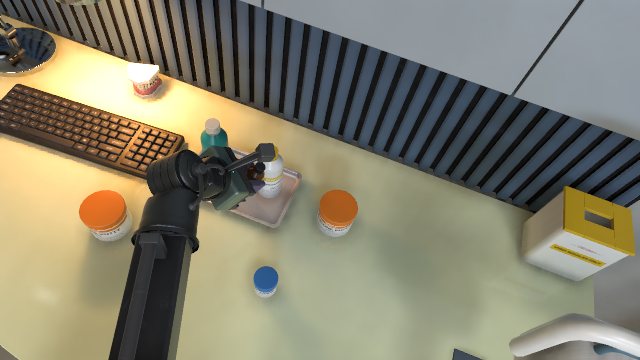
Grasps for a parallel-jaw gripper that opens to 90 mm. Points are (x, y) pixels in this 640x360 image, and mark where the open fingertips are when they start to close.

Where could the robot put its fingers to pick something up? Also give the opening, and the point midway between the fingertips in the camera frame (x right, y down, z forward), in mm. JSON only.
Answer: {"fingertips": [[248, 282], [282, 284]], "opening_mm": 67, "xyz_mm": [-108, 205, 816]}

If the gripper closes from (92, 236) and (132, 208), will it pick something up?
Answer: Yes

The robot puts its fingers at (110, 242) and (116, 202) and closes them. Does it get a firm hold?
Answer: No

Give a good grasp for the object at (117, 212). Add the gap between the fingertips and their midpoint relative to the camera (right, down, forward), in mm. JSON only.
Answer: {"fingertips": [[84, 227], [128, 204]], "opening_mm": 90, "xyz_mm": [-430, 72, 833]}

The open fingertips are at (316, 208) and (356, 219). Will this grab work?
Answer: Yes

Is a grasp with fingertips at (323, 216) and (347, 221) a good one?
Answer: No

